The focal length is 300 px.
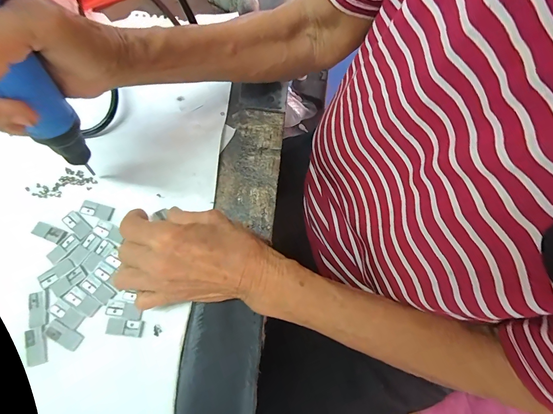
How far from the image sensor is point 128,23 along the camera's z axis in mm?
360

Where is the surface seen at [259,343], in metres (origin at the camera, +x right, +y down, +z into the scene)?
(-0.013, 0.107, 0.232)

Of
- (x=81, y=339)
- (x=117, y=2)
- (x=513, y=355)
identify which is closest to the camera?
(x=513, y=355)

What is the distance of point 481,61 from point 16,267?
1.193 feet

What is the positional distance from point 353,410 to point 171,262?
28.6 centimetres

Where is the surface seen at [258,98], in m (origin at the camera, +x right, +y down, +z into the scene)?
(-0.019, -0.117, 0.320)

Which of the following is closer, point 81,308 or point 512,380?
point 512,380

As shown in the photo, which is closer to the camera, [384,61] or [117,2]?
[384,61]

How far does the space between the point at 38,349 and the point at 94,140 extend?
0.19 m

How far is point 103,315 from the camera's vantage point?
243 mm

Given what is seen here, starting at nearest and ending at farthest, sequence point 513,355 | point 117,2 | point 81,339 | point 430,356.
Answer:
point 513,355 → point 430,356 → point 81,339 → point 117,2

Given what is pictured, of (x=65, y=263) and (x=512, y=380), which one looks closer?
(x=512, y=380)

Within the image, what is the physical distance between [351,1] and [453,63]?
11.3 centimetres

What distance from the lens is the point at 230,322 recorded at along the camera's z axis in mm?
236

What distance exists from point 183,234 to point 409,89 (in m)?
0.17

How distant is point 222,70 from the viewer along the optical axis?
0.26 meters

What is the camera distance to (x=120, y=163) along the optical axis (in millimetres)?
288

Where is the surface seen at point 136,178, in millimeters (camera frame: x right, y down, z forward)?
(-133, -27, 282)

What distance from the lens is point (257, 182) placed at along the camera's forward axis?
0.29 metres

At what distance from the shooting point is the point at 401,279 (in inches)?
8.57

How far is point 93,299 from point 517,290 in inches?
11.57

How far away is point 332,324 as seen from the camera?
215mm

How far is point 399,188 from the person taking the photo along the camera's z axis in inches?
8.47
